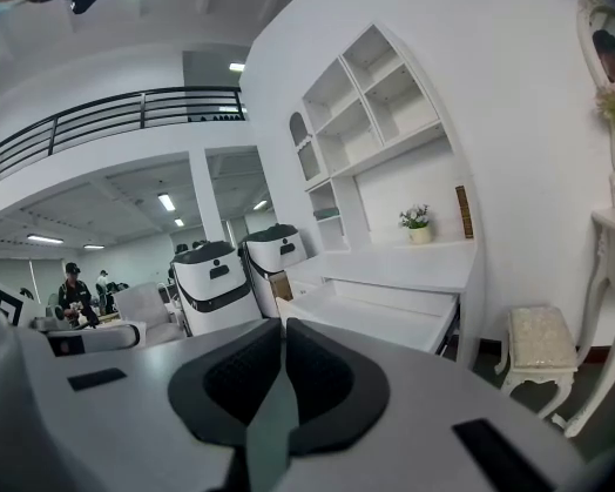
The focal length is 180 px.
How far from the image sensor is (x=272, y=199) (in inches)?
94.01

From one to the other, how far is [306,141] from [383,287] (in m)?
1.054

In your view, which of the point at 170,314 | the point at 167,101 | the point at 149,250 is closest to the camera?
the point at 170,314

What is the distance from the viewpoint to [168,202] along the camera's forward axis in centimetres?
304.5

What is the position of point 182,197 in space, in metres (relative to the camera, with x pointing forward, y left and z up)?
(3.422, 2.867, 1.099)

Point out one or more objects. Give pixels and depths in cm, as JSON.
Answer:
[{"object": "drawer", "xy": [379, 316], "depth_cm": 60.9}]

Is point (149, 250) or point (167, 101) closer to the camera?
point (167, 101)

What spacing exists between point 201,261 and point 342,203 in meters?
1.105

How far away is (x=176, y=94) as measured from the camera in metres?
1.799

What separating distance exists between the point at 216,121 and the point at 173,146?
726 mm

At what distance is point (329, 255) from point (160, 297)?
1.696 metres

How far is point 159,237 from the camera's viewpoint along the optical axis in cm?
373.1

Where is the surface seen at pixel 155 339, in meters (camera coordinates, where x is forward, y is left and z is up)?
(1.126, 1.285, -0.845)

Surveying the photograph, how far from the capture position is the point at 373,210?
1.202 meters

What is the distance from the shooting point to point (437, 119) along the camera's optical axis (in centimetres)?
53.1

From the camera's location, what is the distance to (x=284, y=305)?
709 mm

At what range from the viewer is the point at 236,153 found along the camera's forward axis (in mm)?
2403

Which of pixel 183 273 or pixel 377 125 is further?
pixel 183 273
